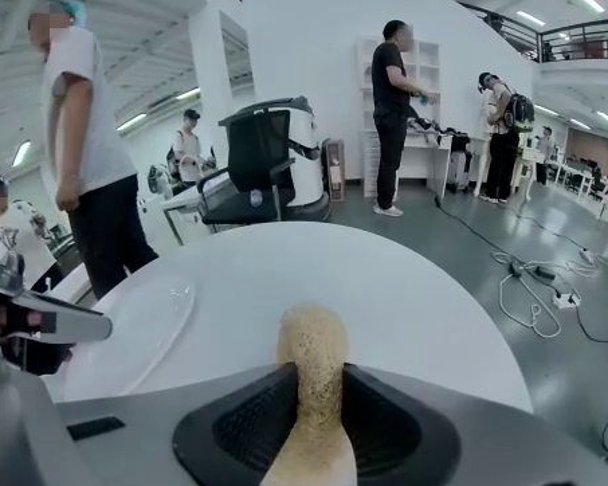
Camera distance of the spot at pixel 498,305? 80.7 cm.
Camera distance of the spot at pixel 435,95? 187.6 cm.
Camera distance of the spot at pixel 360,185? 271.6 cm.
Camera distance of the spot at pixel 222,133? 180.4 cm.
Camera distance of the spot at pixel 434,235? 147.9 cm.
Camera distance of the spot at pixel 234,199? 138.9 cm.
